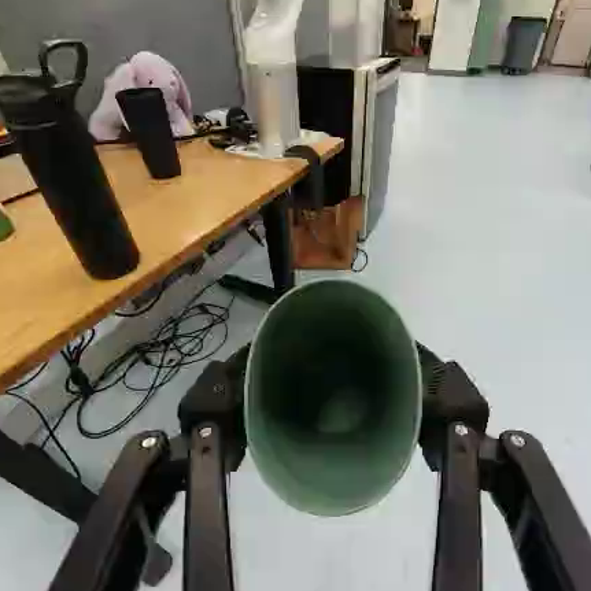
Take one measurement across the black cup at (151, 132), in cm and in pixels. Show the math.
Real size ~ 8.2 cm
Edges: (130, 138), (170, 128)
Apparent size = sqrt((170 - 130)**2 + (138 - 128)**2) = 41 px
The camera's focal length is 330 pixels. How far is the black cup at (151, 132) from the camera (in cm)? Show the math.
Depth = focal length * real size / apparent size = 330 * 8.2 / 41 = 66.0 cm
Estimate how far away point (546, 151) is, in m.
2.993
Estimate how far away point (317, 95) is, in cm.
144.0
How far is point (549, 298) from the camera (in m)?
1.499
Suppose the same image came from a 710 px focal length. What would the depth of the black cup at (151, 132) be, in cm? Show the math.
Depth = focal length * real size / apparent size = 710 * 8.2 / 41 = 142.0 cm
